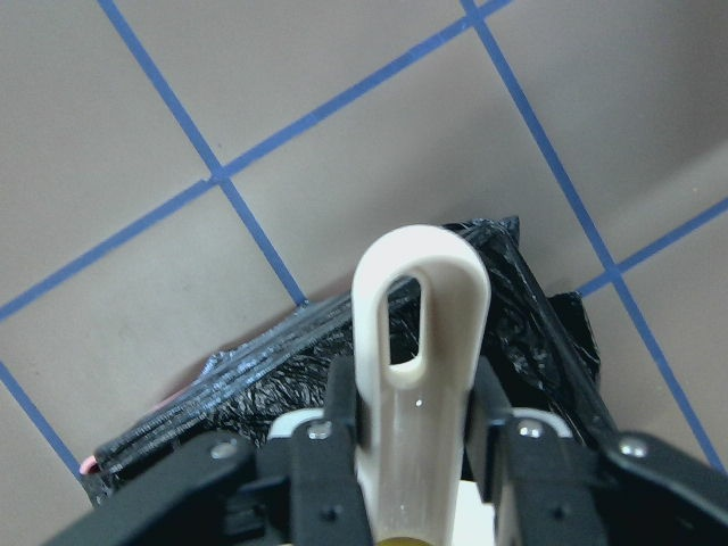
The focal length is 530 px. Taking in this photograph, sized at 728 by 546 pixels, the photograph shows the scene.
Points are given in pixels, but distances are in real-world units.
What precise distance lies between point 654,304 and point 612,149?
0.474 ft

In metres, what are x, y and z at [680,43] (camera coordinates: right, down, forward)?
(0.262, -0.192, 0.440)

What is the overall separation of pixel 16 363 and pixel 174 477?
42.6 centimetres

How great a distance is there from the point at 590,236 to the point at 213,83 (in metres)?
0.339

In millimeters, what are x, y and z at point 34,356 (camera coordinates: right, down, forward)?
(-276, 70, 433)

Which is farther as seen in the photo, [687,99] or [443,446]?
[687,99]

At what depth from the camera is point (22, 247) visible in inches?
16.51

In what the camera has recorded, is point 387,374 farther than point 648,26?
No

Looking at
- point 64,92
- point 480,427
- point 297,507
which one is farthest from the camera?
point 64,92

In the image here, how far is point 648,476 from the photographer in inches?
3.75

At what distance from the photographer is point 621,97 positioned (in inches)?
17.30

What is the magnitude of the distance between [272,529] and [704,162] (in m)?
0.488

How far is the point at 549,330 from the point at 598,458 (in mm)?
291

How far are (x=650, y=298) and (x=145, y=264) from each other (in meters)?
0.437

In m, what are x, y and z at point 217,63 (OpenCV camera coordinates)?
(-0.120, -0.166, 0.417)

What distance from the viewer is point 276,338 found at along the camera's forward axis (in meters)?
0.395

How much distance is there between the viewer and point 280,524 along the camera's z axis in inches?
4.14

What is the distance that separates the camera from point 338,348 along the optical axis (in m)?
0.386

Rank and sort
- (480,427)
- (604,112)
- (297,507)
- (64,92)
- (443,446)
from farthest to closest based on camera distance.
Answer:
1. (604,112)
2. (64,92)
3. (443,446)
4. (480,427)
5. (297,507)

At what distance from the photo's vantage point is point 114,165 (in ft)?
1.374

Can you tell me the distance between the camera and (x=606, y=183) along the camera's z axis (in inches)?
17.58

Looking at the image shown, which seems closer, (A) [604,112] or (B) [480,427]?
(B) [480,427]

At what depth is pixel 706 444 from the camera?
0.491 meters
